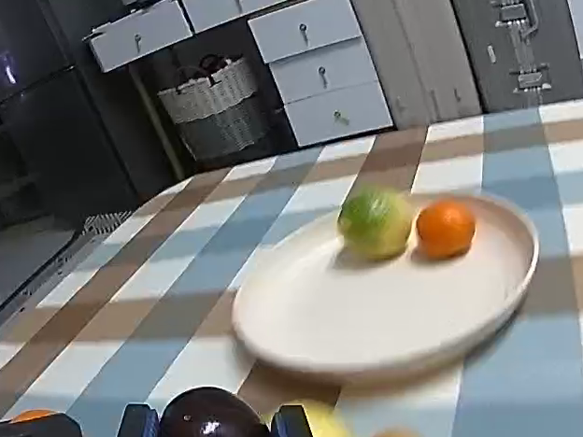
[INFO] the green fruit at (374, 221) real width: 2 inches
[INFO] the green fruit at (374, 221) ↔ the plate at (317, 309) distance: 3 inches
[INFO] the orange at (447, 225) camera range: 14 inches
